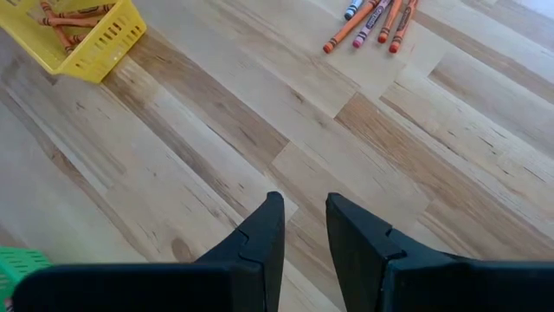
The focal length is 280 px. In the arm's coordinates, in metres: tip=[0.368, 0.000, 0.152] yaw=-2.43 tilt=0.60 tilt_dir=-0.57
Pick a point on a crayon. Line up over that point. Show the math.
Crayon: pixel (357, 18)
Going straight down, the gripper lands at: (327, 211)
Offset right in the picture ≈ 0.038 m
Offset up in the picture ≈ 0.197 m
Picture right, in the arm's axes = (cos(yaw), sin(yaw)) = (cos(-2.43), sin(-2.43)) = (-0.757, -0.653)
Picture up, in the arm's axes = (-sin(yaw), cos(yaw)) = (0.653, -0.757)
Move = offset right * picture right + offset up * picture up = 0.038 * (-0.757, -0.653) + 0.197 * (0.653, -0.757) = (0.100, -0.174) m
Goal = tip + move = (0.368, 0.000) + (0.100, -0.174) = (0.468, -0.174) m
Distance to move = sqrt(0.100^2 + (-0.174)^2) = 0.201 m
Lined up before moving (within 0.02 m)? 0.201 >= 0.02, so no
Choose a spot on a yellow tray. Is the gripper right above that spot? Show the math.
Yellow tray: pixel (89, 63)
Going straight down, the gripper lands at: (327, 211)
Offset right in the picture ≈ -0.242 m
Offset up in the picture ≈ 0.153 m
Picture right, in the arm's axes = (cos(yaw), sin(yaw)) = (cos(-2.43), sin(-2.43)) = (-0.757, -0.653)
Picture up, in the arm's axes = (-sin(yaw), cos(yaw)) = (0.653, -0.757)
Move = offset right * picture right + offset up * picture up = -0.242 * (-0.757, -0.653) + 0.153 * (0.653, -0.757) = (0.283, 0.042) m
Goal = tip + move = (0.368, 0.000) + (0.283, 0.042) = (0.651, 0.042) m
Distance to move = sqrt(0.283^2 + 0.042^2) = 0.286 m
Lined up (within 0.02 m)? 0.286 >= 0.02, so no
